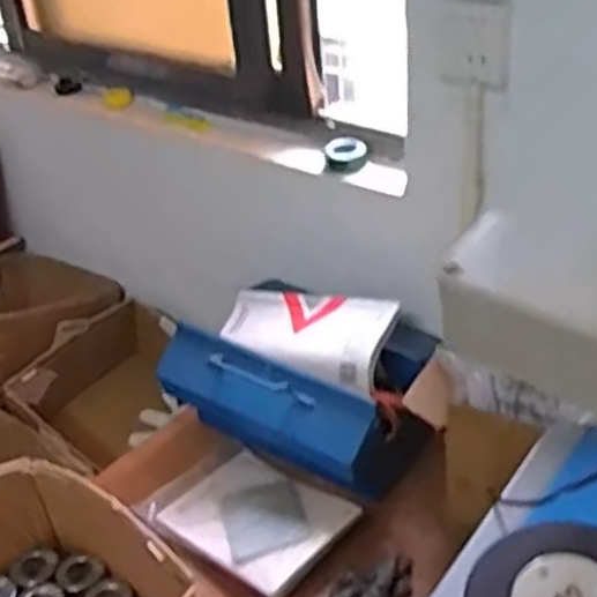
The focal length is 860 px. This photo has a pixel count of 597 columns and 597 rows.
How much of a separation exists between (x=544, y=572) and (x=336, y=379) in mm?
594

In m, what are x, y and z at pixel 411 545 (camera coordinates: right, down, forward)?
(0.151, 0.331, 1.135)

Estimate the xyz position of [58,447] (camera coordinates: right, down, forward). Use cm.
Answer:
(-40.1, 25.1, 143.8)

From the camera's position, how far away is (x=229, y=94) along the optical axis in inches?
57.03

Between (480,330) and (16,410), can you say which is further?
(16,410)

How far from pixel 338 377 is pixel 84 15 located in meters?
0.980

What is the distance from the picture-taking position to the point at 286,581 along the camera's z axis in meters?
1.061

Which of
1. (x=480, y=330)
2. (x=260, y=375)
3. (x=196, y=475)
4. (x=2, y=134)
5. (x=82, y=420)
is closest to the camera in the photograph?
(x=480, y=330)

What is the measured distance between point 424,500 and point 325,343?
0.831 feet

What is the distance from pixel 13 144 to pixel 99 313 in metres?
0.458

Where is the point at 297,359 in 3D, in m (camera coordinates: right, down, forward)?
(-0.001, 0.087, 1.198)

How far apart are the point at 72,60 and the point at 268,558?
110.1 cm

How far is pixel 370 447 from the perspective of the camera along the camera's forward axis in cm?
107.9

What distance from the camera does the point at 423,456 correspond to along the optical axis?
3.986ft

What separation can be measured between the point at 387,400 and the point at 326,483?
0.554 ft

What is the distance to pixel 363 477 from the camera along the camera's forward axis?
4.054 feet

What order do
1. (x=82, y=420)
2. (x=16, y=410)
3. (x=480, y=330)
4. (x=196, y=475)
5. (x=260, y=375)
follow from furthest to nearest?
(x=82, y=420), (x=16, y=410), (x=196, y=475), (x=260, y=375), (x=480, y=330)

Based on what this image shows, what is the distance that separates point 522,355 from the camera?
0.916 feet

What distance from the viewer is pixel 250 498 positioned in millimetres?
1195

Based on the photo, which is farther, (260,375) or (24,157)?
(24,157)

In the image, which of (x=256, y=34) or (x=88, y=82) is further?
(x=88, y=82)

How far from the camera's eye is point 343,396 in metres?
1.109

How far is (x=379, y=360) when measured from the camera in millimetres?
1158
